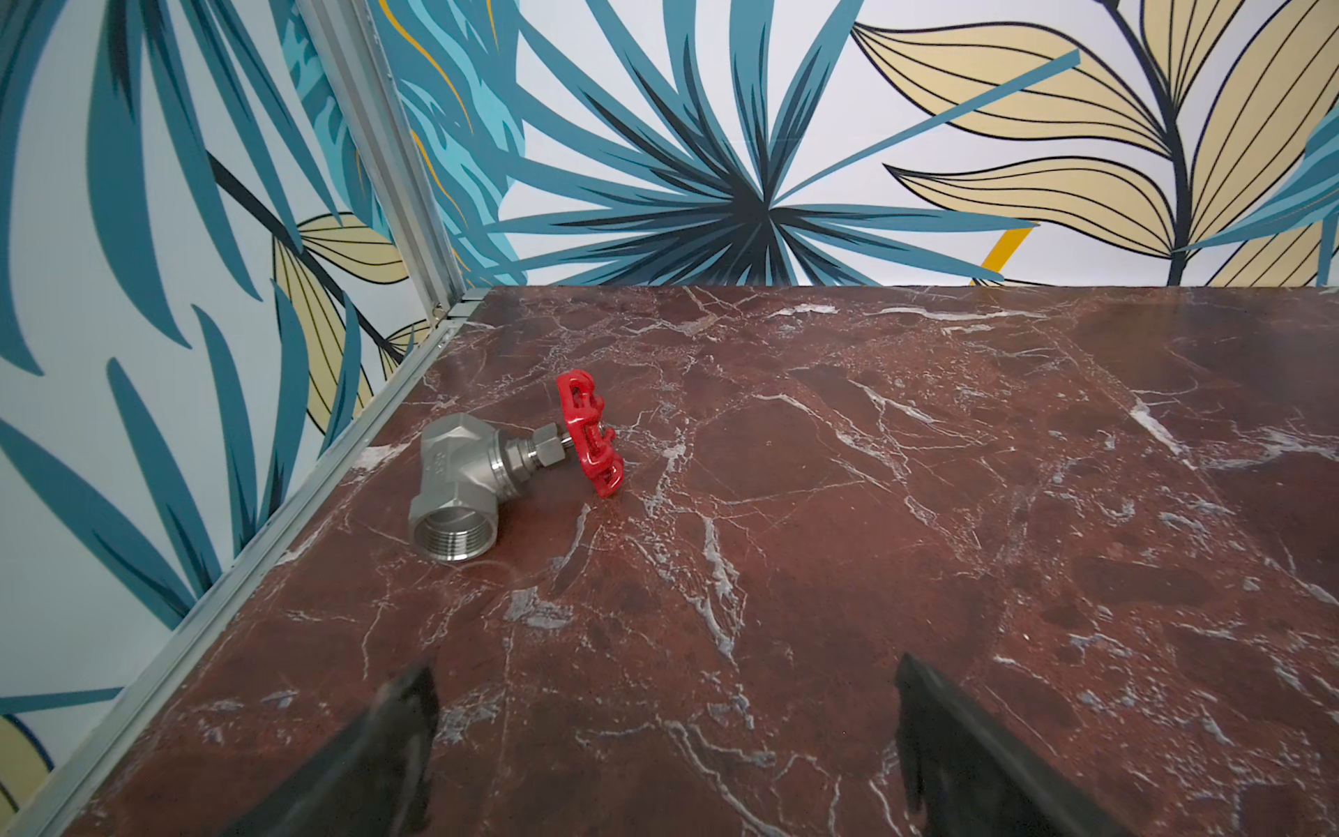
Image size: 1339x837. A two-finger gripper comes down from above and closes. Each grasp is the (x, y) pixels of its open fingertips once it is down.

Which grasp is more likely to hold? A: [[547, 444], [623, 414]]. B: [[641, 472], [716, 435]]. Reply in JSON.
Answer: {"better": "A", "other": "misses"}

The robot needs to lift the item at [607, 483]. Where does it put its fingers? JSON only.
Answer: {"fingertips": [[580, 491], [599, 404]]}

